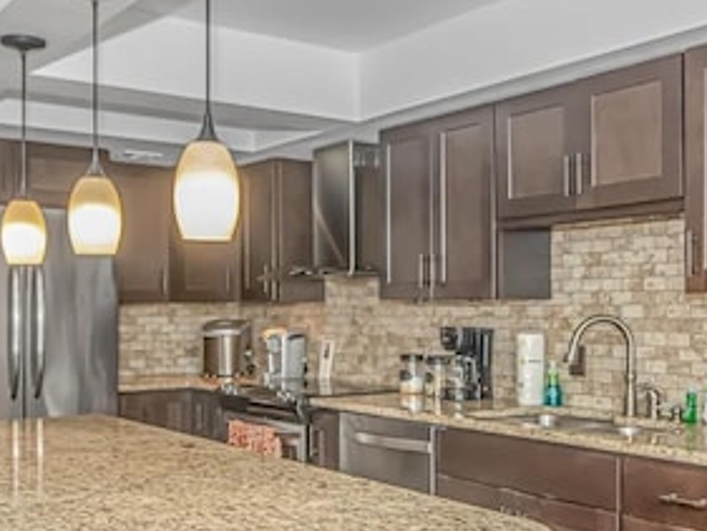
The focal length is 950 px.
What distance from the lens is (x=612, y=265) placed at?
12.5ft

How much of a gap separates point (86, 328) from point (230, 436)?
3.03 ft

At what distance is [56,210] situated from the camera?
5020 mm

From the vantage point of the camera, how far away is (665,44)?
324 cm

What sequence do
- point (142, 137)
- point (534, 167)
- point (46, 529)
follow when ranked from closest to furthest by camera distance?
point (46, 529) → point (534, 167) → point (142, 137)

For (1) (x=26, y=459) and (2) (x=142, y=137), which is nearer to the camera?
(1) (x=26, y=459)

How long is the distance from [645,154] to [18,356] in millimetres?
3124

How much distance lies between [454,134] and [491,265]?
1.99 ft

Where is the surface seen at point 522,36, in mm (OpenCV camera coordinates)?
(648, -870, 3678)

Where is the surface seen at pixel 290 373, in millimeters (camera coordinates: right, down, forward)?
(-345, 606, 5301)

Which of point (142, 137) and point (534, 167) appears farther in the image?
point (142, 137)

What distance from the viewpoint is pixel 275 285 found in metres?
5.44

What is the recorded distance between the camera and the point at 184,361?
6.06 meters

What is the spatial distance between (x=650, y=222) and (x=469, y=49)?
1024mm

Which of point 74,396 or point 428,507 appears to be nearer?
point 428,507

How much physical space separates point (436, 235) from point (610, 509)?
1615 millimetres

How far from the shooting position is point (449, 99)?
4110mm

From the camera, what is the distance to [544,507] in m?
3.17

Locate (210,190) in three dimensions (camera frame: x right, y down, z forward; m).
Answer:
(-0.32, -0.17, 2.19)

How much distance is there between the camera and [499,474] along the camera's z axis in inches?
132

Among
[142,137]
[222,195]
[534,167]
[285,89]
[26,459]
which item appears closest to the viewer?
[222,195]

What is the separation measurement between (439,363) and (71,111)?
2280 millimetres

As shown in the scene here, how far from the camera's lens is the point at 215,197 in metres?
2.19
